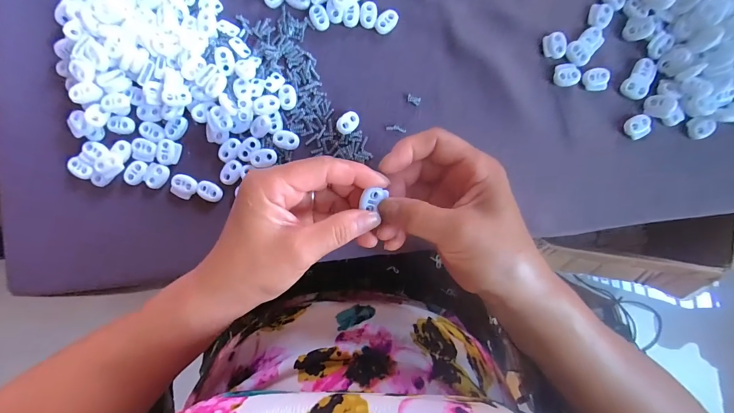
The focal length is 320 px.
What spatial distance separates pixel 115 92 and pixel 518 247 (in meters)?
0.342

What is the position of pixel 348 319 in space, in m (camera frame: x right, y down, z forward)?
(-0.016, 0.096, 0.275)

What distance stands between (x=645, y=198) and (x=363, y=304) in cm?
29.0

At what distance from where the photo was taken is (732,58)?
27.7 centimetres

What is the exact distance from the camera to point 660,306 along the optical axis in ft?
5.749

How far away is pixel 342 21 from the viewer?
28.6 cm

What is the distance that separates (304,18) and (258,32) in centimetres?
4.3

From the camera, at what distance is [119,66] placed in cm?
27.3

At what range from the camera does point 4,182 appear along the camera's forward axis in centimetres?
27.9

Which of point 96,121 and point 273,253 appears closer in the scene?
point 273,253

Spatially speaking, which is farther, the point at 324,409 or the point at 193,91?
the point at 193,91

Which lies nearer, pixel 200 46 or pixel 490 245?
pixel 490 245

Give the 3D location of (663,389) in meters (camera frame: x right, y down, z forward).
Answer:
(0.214, 0.132, 0.232)

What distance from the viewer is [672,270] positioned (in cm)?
61.9

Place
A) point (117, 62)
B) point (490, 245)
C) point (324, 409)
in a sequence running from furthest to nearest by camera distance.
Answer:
point (117, 62) > point (490, 245) > point (324, 409)

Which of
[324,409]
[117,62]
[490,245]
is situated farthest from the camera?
[117,62]

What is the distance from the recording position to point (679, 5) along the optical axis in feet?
0.910

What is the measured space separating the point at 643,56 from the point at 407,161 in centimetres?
25.5

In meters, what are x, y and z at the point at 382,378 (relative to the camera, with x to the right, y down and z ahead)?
(0.011, 0.124, 0.232)

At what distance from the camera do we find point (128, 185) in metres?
0.283

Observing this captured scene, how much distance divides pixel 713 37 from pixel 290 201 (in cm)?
37.7

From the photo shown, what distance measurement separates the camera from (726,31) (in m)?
0.272

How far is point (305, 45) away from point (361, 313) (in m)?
0.243
